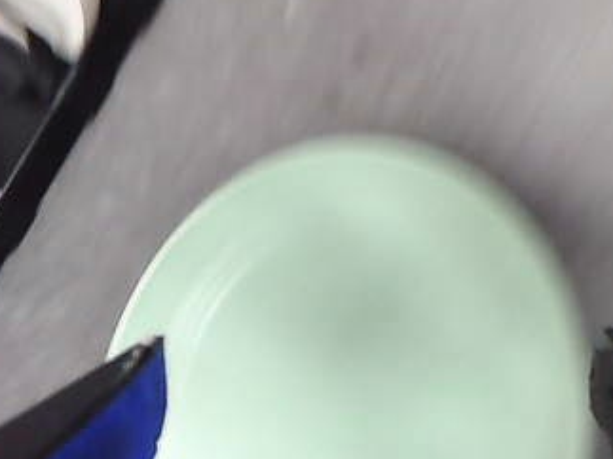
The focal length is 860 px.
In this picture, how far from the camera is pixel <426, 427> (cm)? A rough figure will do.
approx. 32 centimetres
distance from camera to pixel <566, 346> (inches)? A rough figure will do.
approx. 12 inches
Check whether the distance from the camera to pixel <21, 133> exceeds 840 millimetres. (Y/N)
N
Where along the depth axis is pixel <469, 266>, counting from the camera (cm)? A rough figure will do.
approx. 33 centimetres
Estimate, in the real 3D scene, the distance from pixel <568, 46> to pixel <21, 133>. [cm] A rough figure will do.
approx. 28 centimetres
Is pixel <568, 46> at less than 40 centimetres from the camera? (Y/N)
Y
